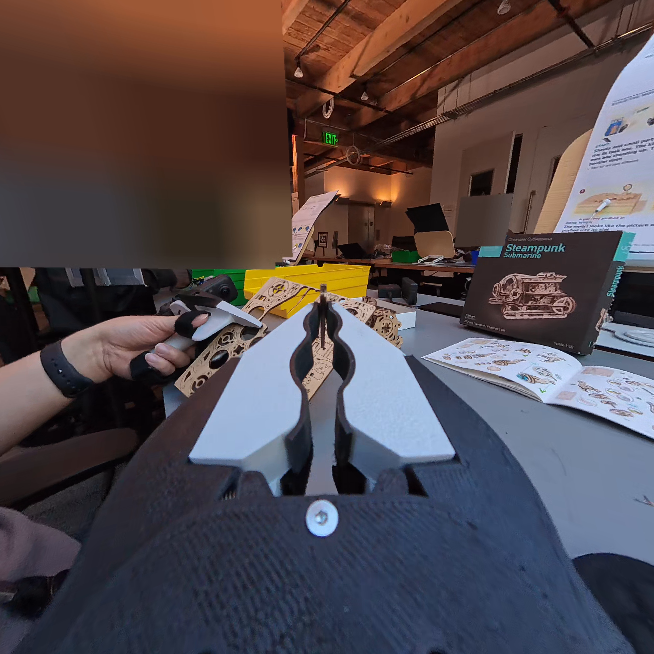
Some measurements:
- the depth at the sheet seen at 226,345? Reply in plain English.
- The camera is 31.3 cm from the sheet seen at 226,345.
- the depth at the point at 455,172? Reply in plain English.
- The camera is 485.7 cm from the point at 455,172.
- the depth at the open instruction booklet seen at 530,371? Reply in plain English.
- The camera is 33.3 cm from the open instruction booklet seen at 530,371.
- the depth at the point at 439,593? Reply in plain English.
- The camera is 4.2 cm from the point at 439,593.
